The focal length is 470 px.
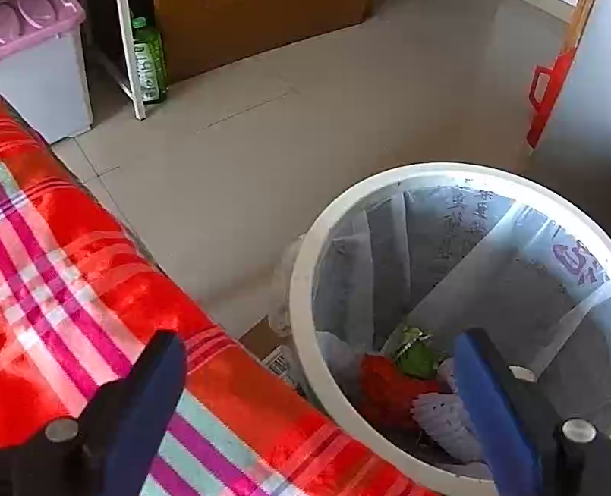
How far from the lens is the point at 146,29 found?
100.0 centimetres

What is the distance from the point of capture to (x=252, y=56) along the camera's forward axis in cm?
132.1

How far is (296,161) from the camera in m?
1.042

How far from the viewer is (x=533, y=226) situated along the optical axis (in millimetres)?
332

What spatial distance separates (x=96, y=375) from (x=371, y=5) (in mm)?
1839

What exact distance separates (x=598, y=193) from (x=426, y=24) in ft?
4.098

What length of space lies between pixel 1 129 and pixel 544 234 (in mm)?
411

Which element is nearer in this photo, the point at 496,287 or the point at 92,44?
the point at 496,287

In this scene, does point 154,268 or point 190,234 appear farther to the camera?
point 190,234

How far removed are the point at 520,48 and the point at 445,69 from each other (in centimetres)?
49.8

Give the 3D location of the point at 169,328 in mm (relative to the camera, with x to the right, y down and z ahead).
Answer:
(-57, 34, 190)

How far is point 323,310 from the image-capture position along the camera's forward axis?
0.991 feet

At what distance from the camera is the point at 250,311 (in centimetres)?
79.6

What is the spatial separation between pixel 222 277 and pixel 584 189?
0.637m

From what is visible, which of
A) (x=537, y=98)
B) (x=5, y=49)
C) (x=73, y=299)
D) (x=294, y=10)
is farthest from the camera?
(x=294, y=10)

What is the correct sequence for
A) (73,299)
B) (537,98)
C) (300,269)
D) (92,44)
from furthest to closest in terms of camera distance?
(92,44), (537,98), (300,269), (73,299)

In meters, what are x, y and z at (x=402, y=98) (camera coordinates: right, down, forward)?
(0.272, -0.415, 1.240)

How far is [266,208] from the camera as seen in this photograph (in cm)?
94.6

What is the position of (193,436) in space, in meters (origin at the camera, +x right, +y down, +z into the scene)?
(-0.041, 0.070, 0.159)

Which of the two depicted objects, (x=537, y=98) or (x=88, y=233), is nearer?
(x=88, y=233)

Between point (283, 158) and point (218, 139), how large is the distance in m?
0.165

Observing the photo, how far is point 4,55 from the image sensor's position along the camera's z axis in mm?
756

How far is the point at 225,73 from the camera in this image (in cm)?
125.2
